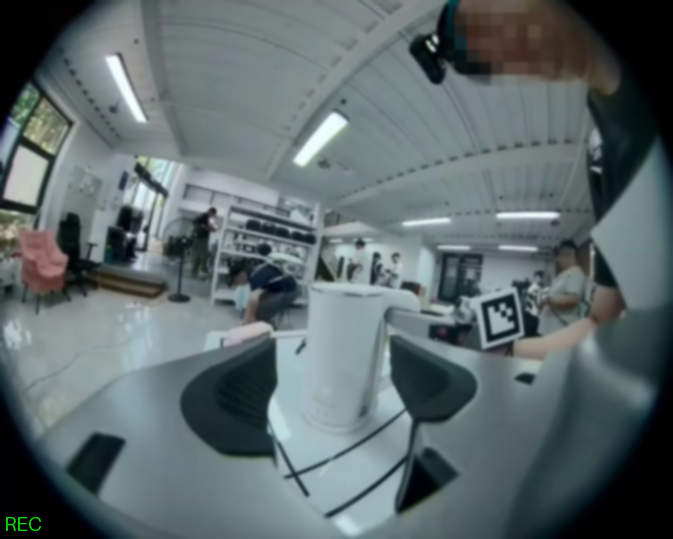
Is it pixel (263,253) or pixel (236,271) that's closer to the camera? That's pixel (236,271).
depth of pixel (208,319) I'd say 183 centimetres.
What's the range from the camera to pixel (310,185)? Roughly 345 centimetres.
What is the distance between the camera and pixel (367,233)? Approximately 520 centimetres.
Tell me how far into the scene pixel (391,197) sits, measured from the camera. That's 329 centimetres.
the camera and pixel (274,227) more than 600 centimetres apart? No.
